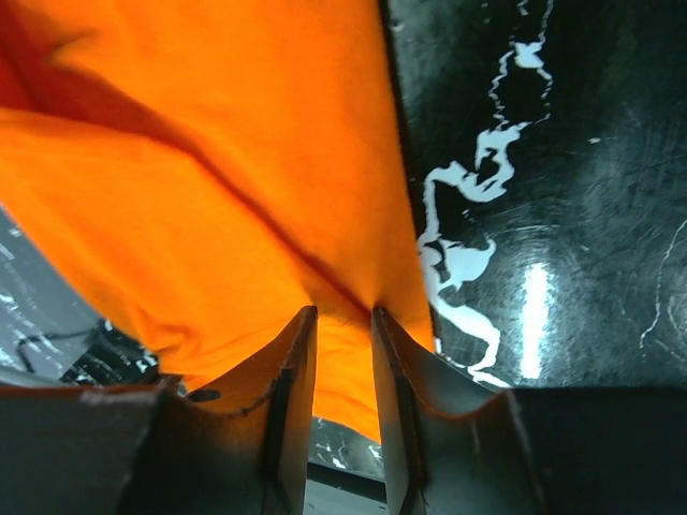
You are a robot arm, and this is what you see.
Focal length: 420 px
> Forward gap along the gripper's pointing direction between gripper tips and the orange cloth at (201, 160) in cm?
2.6 cm
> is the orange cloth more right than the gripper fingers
Nope
